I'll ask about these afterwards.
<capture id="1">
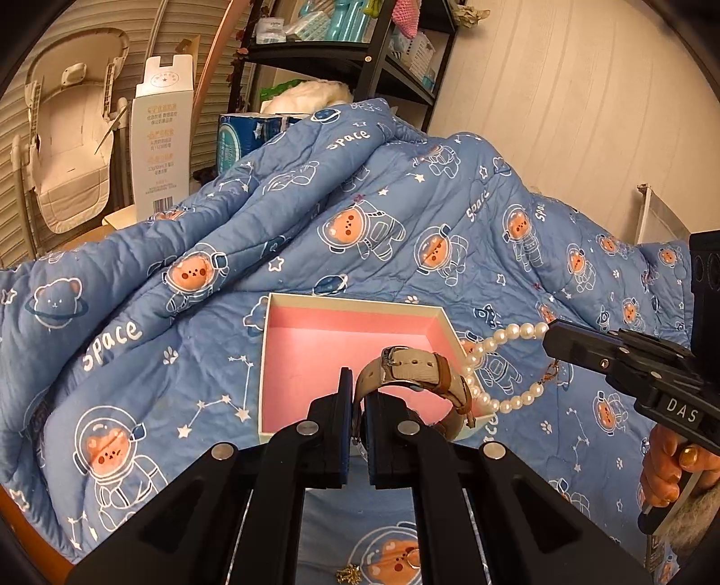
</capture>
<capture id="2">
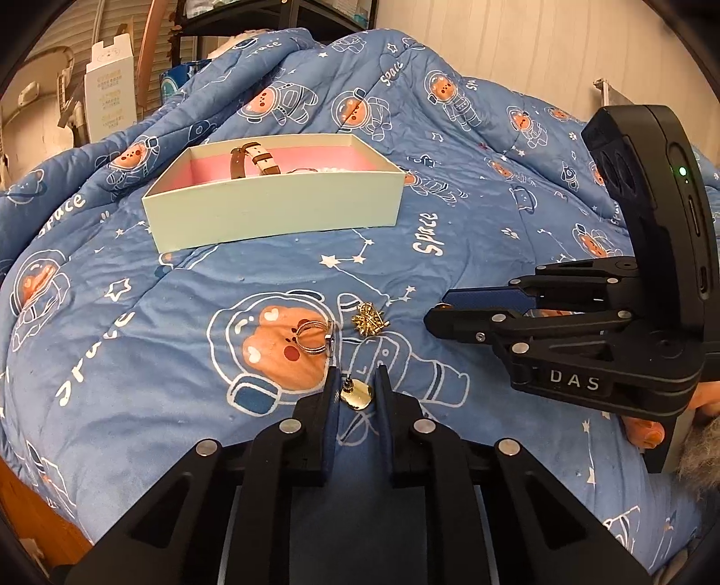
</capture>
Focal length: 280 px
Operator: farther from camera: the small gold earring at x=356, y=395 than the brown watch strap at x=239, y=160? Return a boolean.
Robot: false
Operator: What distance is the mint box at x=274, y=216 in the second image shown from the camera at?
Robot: 7.4 inches
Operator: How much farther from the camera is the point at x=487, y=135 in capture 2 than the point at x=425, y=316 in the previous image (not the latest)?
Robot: 4.3 inches
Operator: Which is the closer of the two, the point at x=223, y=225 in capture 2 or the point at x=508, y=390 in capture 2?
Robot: the point at x=508, y=390 in capture 2
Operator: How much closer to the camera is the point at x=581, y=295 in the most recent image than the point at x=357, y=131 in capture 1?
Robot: 10.3 inches
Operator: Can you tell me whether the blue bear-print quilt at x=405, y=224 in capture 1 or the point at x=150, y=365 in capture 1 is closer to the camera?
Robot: the point at x=150, y=365 in capture 1
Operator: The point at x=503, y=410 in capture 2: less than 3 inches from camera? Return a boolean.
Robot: false
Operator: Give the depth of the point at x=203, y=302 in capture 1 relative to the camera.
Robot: 11.3 inches
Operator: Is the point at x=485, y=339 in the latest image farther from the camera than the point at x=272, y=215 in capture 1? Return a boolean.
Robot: false
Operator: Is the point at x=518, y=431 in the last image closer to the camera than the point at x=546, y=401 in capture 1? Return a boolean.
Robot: true
